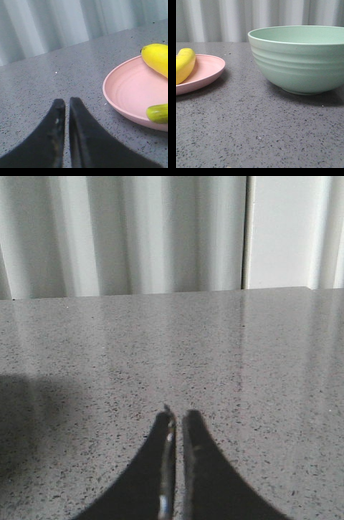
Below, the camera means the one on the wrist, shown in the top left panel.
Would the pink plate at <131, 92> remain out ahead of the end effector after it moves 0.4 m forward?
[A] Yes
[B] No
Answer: B
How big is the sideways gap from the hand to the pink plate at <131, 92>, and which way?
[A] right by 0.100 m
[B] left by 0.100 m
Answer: A
